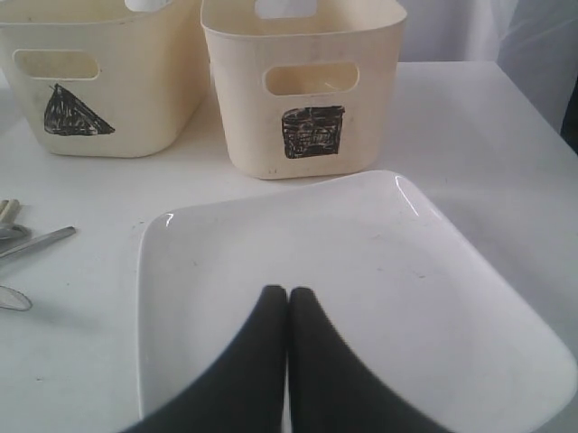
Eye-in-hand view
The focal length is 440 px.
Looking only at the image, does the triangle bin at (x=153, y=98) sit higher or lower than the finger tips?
In the image, the triangle bin at (x=153, y=98) appears higher than the finger tips.
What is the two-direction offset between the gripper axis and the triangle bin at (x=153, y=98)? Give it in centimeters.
Needs 13.7 cm left and 0.4 cm up to point at the triangle bin at (x=153, y=98).
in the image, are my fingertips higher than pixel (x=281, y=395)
Yes.
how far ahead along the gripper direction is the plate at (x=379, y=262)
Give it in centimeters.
21.8 cm forward.
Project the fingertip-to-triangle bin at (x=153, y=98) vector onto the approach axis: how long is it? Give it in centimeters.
Something like 38.2 cm.
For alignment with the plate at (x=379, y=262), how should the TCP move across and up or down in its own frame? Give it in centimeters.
The alignment correction needed for the plate at (x=379, y=262) in the gripper's frame is 7.8 cm right and 10.5 cm down.
